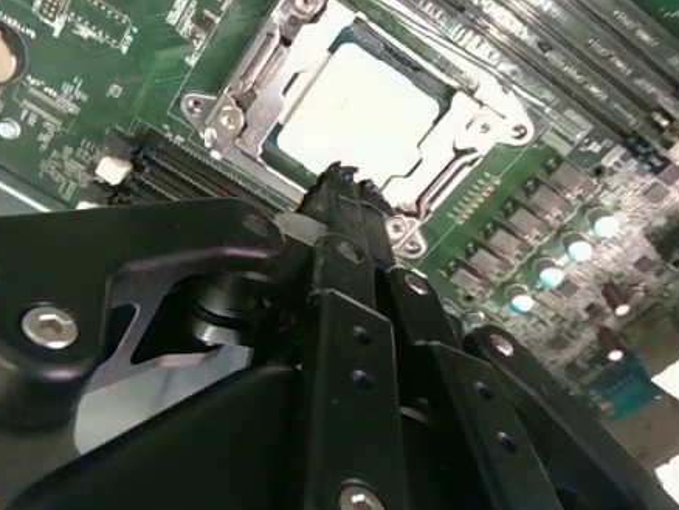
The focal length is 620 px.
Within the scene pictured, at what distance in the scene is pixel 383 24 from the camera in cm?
18.8

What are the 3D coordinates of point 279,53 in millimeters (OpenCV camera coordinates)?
(-19, -63, 190)

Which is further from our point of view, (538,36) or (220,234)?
(538,36)

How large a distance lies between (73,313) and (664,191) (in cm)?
20.5

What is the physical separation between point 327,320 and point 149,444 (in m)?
0.034

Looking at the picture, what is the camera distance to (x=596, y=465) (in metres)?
0.098

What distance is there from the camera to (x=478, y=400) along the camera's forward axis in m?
0.091

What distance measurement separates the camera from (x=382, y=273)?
4.97 inches

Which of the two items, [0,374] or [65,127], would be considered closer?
[0,374]

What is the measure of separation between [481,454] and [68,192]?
19.4 cm

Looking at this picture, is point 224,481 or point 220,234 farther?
point 220,234

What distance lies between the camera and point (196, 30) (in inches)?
7.59

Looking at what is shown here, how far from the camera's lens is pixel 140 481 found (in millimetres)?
61

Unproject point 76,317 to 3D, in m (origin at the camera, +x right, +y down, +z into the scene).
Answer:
(-0.031, 0.007, 0.071)

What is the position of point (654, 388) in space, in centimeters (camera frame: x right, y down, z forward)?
(12.3, 5.2, 24.7)

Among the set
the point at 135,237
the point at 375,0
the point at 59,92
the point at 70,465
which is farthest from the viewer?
the point at 59,92

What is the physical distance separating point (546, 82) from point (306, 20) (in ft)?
0.255

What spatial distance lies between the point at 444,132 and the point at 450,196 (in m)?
0.027

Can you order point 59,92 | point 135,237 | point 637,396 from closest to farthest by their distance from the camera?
1. point 135,237
2. point 59,92
3. point 637,396

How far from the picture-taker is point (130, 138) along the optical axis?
20.6 cm

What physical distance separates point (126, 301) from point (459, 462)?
0.051 m

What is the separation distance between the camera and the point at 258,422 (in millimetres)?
76

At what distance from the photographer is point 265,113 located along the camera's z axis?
0.199 metres
